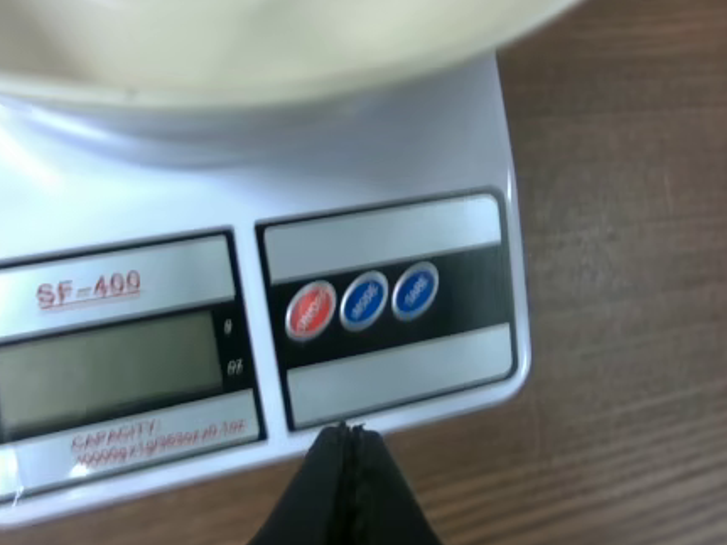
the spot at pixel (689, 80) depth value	19.3 centimetres
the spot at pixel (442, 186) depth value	14.6 centimetres
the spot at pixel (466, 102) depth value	14.6 centimetres
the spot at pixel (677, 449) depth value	19.0 centimetres
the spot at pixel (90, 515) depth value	14.3 centimetres
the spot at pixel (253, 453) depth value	14.0 centimetres
